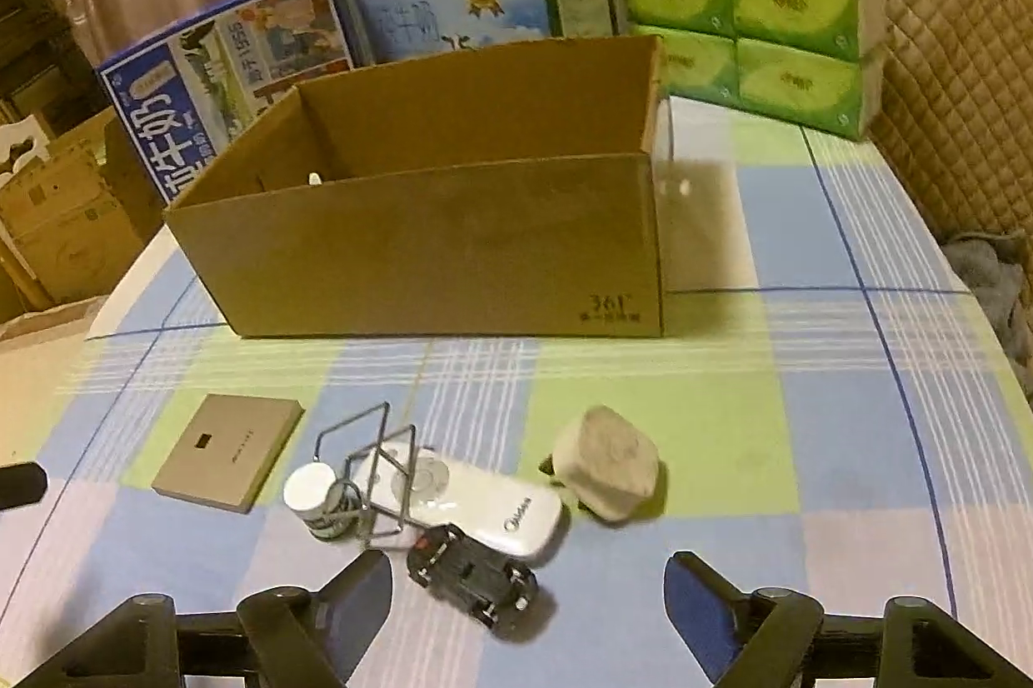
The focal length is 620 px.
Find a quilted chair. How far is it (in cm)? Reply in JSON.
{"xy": [980, 113], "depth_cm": 56.9}
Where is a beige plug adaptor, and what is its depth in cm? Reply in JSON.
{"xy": [610, 467], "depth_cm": 28.3}
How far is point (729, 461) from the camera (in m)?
0.312
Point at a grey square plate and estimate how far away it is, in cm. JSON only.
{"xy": [231, 451], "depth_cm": 37.2}
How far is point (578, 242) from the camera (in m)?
0.333
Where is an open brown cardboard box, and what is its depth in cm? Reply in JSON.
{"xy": [447, 255], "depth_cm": 35.8}
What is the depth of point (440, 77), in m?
0.468
